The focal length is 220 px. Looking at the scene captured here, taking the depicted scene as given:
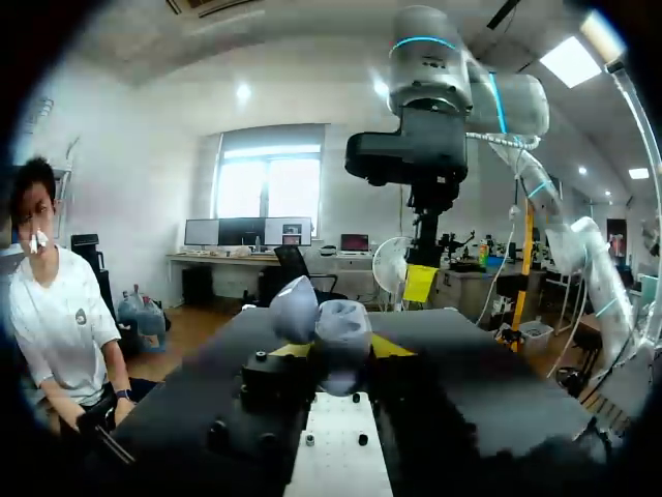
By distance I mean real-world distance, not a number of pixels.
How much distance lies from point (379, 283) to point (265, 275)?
1489mm

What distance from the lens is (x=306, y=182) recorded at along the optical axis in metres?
2.833

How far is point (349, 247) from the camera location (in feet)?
8.748

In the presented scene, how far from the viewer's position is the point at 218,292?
110.96 inches

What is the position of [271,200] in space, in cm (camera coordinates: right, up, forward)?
(-96.0, 73.4, 285.6)

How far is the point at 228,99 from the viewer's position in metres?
1.842

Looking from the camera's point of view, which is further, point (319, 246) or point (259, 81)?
point (319, 246)

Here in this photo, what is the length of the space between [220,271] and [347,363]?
321.4 centimetres

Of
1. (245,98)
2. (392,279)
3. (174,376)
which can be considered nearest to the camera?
(174,376)

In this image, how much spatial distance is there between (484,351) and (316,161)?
115.55 inches

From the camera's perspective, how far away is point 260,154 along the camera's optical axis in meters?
2.782

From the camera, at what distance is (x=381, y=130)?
280.5 centimetres

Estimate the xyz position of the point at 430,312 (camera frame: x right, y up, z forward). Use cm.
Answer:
(28.7, -18.8, 63.6)

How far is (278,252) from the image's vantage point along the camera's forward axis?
71.30 inches

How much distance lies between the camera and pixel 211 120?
2175 mm

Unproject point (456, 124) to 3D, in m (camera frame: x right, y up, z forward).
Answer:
(0.105, 0.116, 0.152)

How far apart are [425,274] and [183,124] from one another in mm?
3431

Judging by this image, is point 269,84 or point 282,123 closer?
point 269,84

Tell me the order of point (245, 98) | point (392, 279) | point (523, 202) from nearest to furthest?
point (392, 279) → point (245, 98) → point (523, 202)

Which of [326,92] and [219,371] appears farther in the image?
[326,92]

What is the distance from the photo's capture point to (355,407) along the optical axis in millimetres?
242

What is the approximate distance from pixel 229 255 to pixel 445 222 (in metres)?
2.749

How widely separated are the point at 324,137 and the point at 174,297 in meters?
3.009
